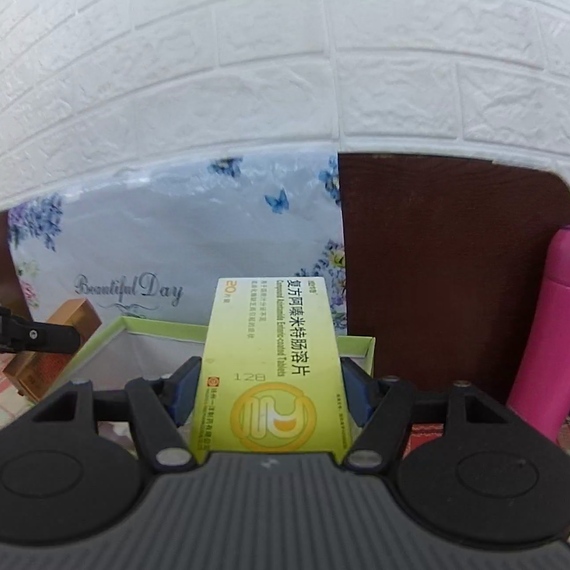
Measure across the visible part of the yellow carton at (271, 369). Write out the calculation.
Real span ≈ 5.4 cm
Edge pixels: (201, 369), (340, 369)
Apparent span = 340 - 201 = 139 px
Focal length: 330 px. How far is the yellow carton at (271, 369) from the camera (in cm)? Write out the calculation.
Depth = focal length * real span / apparent span = 330 * 5.4 / 139 = 12.8 cm
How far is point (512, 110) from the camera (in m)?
0.18
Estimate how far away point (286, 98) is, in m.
0.24
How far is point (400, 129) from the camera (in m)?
0.22
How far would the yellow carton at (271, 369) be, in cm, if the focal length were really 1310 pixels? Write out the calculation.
Depth = focal length * real span / apparent span = 1310 * 5.4 / 139 = 50.9 cm
